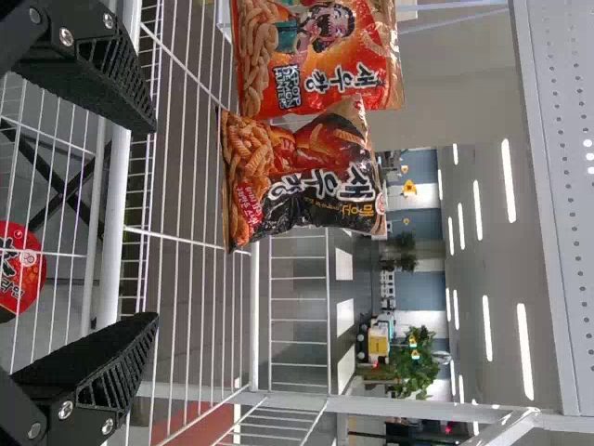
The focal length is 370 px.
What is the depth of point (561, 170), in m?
0.41
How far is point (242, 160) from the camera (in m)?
0.39
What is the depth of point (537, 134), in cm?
41.8
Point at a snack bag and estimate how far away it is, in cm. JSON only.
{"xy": [303, 58], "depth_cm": 43.7}
